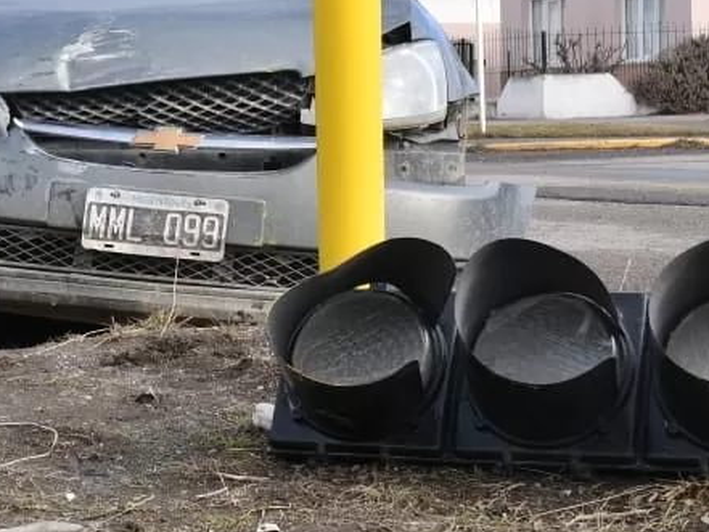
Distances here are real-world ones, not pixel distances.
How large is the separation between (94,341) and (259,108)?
80cm

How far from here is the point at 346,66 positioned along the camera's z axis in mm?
3902

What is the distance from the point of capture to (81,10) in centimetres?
474

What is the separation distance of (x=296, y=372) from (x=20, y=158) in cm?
144

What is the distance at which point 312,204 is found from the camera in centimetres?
467

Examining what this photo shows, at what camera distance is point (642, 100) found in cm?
3201

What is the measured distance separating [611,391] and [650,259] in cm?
426

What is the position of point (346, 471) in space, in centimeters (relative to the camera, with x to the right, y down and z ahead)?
(-2, 42, 354)

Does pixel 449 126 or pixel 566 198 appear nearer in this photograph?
pixel 449 126

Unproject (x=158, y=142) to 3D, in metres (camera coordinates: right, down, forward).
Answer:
(-0.54, -0.34, 4.63)

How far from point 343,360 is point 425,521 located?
0.46 m

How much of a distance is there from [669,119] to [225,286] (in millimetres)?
24015

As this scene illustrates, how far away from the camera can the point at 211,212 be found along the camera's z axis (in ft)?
15.2

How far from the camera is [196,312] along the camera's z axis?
475cm

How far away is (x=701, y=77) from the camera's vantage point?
1228 inches

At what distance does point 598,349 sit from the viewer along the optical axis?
3458mm

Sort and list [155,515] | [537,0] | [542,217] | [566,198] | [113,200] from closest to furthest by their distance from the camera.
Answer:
[155,515]
[113,200]
[542,217]
[566,198]
[537,0]

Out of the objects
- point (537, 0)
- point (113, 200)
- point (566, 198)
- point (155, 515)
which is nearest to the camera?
point (155, 515)

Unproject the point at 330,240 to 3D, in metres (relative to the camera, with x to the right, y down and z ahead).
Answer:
(-0.06, -0.06, 3.97)

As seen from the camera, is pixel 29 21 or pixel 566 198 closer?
pixel 29 21

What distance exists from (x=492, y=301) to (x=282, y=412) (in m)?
0.50

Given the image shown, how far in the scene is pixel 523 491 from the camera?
3.39 meters
